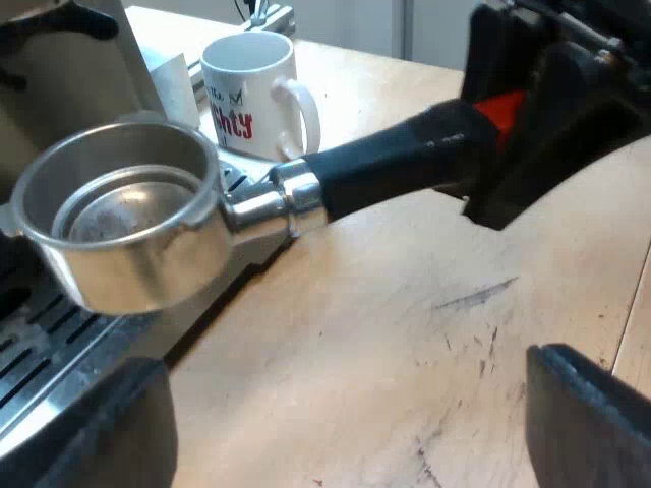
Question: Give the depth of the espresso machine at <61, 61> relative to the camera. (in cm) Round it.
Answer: The espresso machine at <61, 61> sits about 41 centimeters away.

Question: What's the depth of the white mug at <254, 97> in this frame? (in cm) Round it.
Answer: Somewhere near 52 centimeters.

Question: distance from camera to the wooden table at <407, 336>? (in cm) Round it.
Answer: Around 41 centimeters.

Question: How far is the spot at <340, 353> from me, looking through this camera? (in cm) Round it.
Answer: It's 41 centimeters away.

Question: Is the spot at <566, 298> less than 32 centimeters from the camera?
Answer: no

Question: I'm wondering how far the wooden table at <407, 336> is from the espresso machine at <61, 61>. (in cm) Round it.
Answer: My estimate is 29 centimeters.

